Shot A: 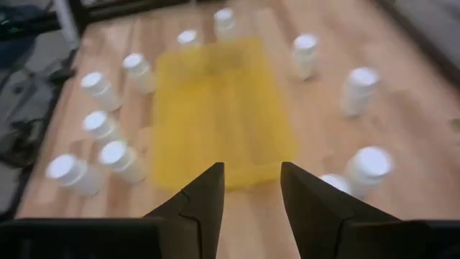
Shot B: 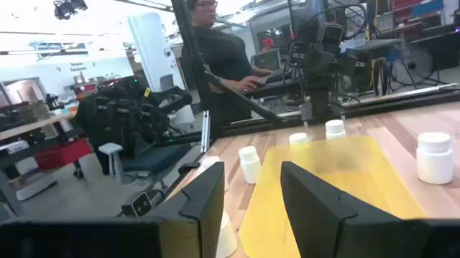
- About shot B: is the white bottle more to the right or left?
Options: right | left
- right
